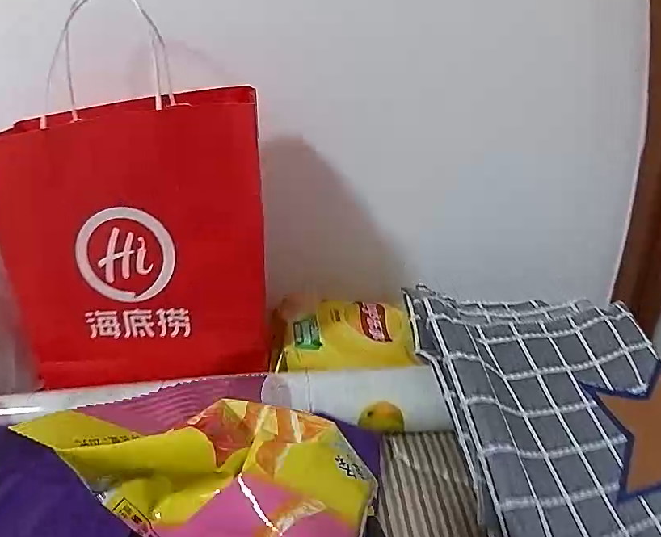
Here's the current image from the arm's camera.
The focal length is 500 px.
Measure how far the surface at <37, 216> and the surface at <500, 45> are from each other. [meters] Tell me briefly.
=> approx 0.468m
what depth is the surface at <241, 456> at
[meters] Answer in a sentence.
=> The camera is 0.091m from the surface at <241, 456>.
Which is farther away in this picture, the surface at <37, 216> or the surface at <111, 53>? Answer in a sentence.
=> The surface at <111, 53>, it's more distant.
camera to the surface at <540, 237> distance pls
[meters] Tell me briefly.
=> 0.562m.
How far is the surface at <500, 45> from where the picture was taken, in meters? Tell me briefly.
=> Estimated at 0.468m.
